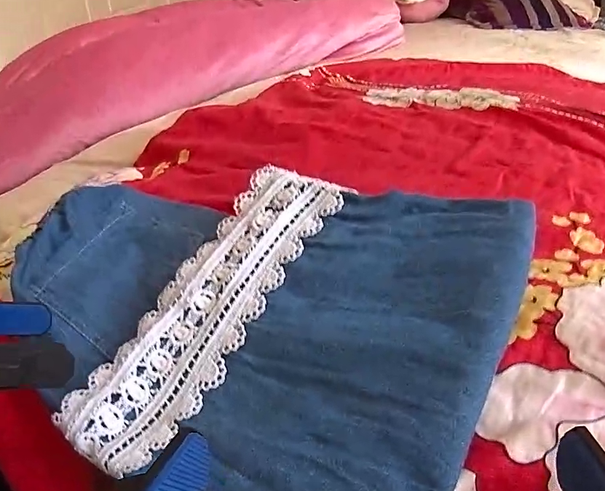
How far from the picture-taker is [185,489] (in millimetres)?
96

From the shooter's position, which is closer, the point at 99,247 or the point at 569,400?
the point at 569,400

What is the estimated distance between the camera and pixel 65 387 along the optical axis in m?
0.223

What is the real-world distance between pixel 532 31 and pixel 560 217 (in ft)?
4.251

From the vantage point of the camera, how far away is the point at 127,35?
2.618 feet

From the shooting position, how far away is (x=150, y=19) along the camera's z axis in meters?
0.934

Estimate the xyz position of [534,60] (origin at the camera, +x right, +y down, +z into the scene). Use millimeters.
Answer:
(460, -409, 794)

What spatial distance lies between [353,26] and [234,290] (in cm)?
88.6

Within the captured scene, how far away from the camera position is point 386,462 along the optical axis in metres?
0.151

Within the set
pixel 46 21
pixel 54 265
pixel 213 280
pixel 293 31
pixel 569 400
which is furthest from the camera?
pixel 46 21

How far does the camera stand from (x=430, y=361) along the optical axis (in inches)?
6.93

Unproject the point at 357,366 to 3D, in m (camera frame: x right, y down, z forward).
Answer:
(0.023, 0.051, 0.186)

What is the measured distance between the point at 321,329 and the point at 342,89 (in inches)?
19.26

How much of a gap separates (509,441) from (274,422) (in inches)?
3.83

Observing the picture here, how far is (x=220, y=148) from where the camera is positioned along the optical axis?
0.469 m

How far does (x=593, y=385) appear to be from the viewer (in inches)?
6.28

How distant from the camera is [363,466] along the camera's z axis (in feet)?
0.499

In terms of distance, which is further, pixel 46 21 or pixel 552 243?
pixel 46 21

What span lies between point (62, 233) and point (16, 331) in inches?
4.02

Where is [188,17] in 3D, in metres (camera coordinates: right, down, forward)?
(-0.264, -0.504, 0.880)

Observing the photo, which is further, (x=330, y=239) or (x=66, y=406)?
(x=330, y=239)

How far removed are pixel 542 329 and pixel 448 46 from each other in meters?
0.992

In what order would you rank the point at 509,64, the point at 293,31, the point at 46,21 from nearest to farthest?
the point at 509,64 < the point at 293,31 < the point at 46,21
